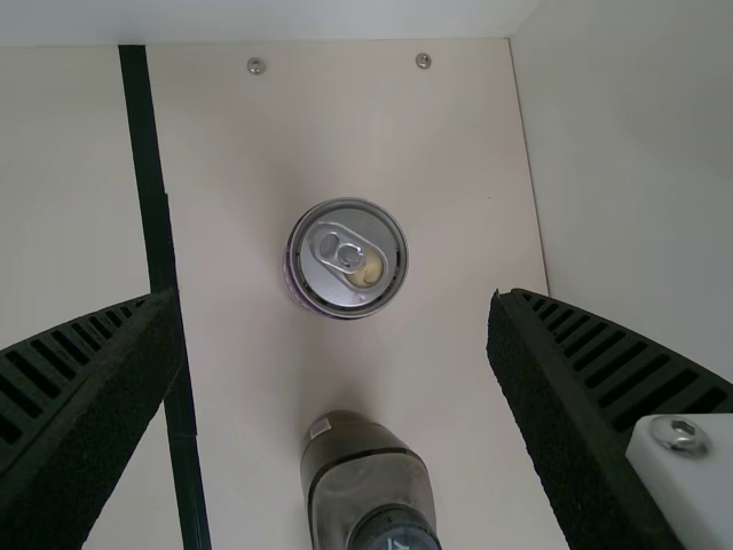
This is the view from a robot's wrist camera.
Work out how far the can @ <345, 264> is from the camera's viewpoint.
Along the camera's viewing axis, the can @ <345, 264> is 8.0in out.

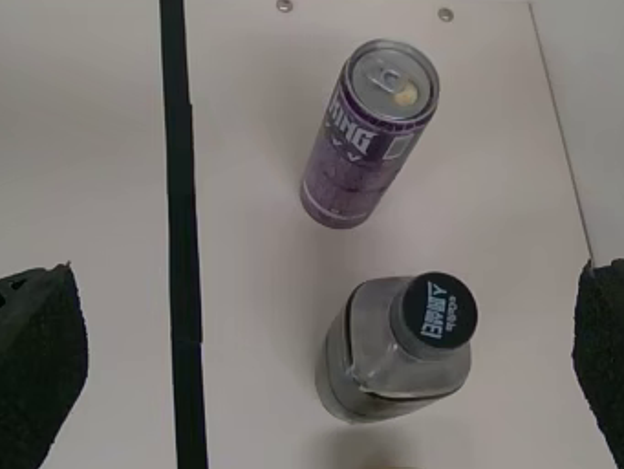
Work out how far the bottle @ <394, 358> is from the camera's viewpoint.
Along the camera's viewing axis, the bottle @ <394, 358> is 14.0in out.

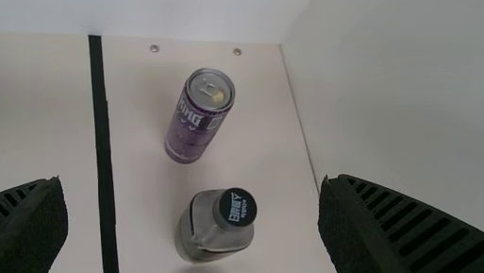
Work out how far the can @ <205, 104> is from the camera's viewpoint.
Along the camera's viewing axis, the can @ <205, 104> is 15.6in out.

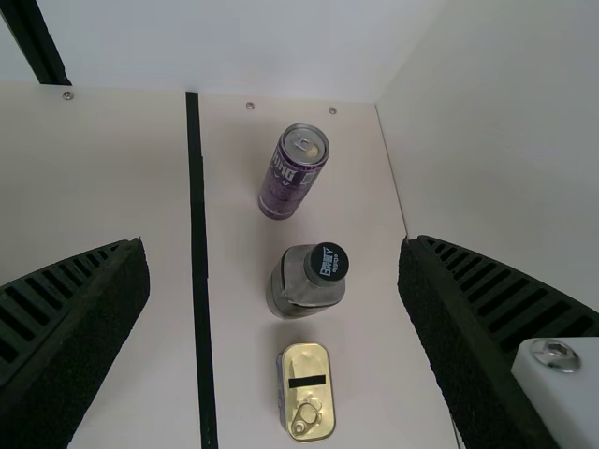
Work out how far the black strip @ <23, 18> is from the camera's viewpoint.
Along the camera's viewing axis, the black strip @ <23, 18> is 16.5in out.

